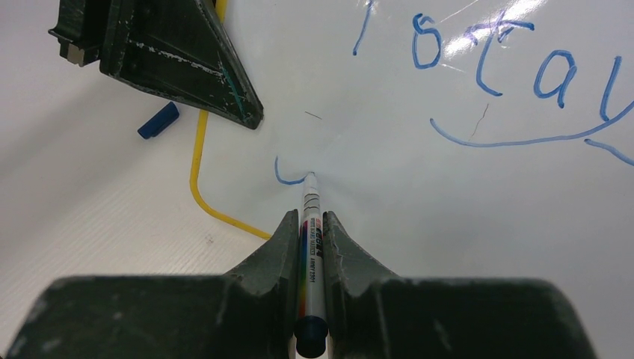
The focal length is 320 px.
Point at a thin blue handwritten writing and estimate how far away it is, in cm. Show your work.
Location: (560, 52)
Edges: (538, 70), (570, 81)
Span in pixels = √((570 - 538)² + (81 - 70)²) = 34 px
True span ≈ 1.7 cm
Distance = focal length · true span / span in pixels = 320 · 1.7 / 34 = 16.0 cm
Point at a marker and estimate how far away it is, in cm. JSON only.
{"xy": [309, 239], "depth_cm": 10.9}
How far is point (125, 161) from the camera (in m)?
0.288
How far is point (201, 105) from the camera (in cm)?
19.5
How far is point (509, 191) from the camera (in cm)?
19.6
